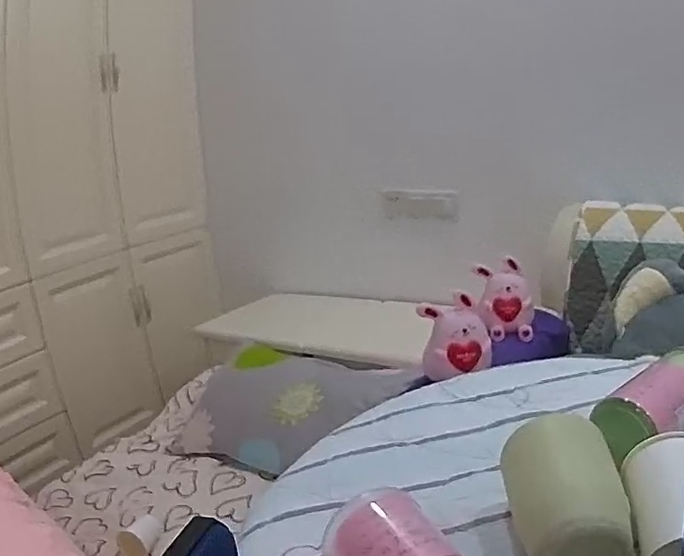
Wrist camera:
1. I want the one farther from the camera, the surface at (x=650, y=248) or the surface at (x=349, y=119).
I'd go with the surface at (x=349, y=119).
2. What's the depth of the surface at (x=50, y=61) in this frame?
Roughly 1.63 m from the viewpoint.
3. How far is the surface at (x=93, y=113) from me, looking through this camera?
The surface at (x=93, y=113) sits about 1.79 m away.
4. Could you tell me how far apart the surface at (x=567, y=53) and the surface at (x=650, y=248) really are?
Best guess: 0.53 m.
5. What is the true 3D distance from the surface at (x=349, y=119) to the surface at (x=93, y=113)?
It's about 0.88 m.
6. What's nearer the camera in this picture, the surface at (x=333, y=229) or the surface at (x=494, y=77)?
The surface at (x=494, y=77) is closest.
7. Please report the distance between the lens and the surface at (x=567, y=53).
It's 1.26 m away.
